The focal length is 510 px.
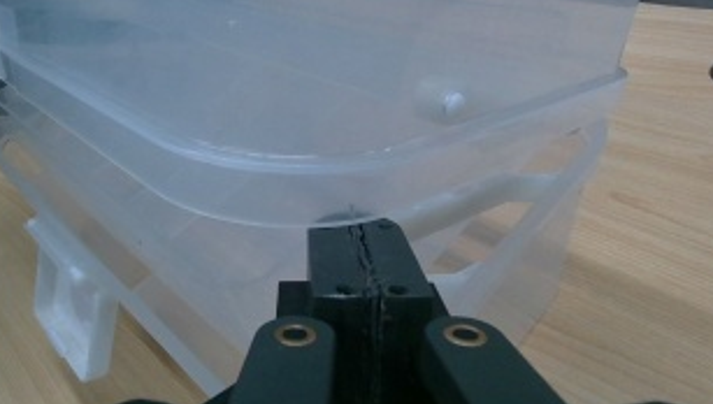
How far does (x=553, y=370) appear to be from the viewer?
243 millimetres

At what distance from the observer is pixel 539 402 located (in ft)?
0.205

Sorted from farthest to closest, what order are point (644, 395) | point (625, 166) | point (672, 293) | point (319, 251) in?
point (625, 166)
point (672, 293)
point (644, 395)
point (319, 251)

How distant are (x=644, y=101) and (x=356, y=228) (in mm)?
334

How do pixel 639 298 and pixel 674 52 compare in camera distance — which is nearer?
pixel 639 298

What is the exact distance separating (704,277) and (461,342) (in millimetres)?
250

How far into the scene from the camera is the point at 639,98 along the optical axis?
38.1cm

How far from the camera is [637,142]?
34.8 centimetres

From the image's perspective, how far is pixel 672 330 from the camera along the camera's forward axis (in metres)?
0.249

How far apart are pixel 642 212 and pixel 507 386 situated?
0.916 ft

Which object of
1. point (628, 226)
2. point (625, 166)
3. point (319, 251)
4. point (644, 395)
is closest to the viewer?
point (319, 251)

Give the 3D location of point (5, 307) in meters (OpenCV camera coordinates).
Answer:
(-0.244, 0.073, 0.325)

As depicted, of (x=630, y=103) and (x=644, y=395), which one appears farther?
(x=630, y=103)

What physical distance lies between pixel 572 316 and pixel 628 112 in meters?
0.182

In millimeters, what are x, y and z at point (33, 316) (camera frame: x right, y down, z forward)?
(-215, 77, 314)

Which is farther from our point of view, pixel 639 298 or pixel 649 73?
pixel 649 73

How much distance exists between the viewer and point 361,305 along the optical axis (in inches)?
3.31

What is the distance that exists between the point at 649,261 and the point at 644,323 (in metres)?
0.041

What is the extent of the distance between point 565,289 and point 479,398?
0.232 meters

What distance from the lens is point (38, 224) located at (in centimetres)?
22.3

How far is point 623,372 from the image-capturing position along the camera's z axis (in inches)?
9.35

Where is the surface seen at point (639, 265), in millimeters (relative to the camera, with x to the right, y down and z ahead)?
(147, 34, 278)

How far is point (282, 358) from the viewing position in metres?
0.069
